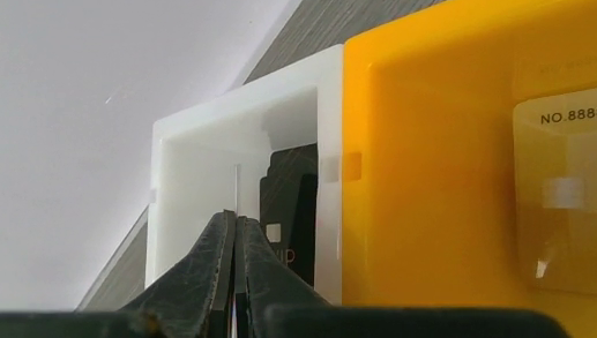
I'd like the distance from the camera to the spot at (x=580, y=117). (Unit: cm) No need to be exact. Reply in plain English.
The spot at (x=580, y=117) sits 14 centimeters from the camera.
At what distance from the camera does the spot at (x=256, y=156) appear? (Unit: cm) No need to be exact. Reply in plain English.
The distance between the lens and the spot at (x=256, y=156) is 23 centimeters.
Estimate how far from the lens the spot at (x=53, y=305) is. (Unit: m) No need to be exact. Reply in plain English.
Seen from the camera, the spot at (x=53, y=305) lies at a depth of 0.55 meters.
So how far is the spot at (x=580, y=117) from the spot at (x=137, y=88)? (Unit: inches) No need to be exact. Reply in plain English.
The real-world distance between the spot at (x=580, y=117) and the spot at (x=137, y=88) is approximately 10 inches.
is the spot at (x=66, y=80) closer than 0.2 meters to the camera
No
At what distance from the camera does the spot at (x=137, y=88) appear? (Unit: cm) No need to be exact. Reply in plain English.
The spot at (x=137, y=88) lies at roughly 32 centimeters from the camera.
